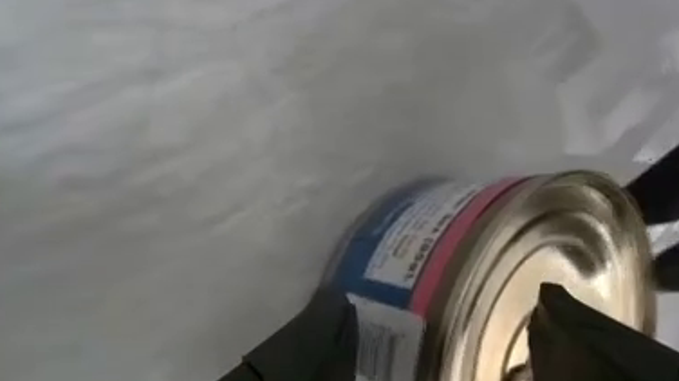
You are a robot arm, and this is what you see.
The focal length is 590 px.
offset from gripper axis to the can (cm; positive means left and up) = [-0.2, +1.1]
viewer distance to the can (cm) = 11.1
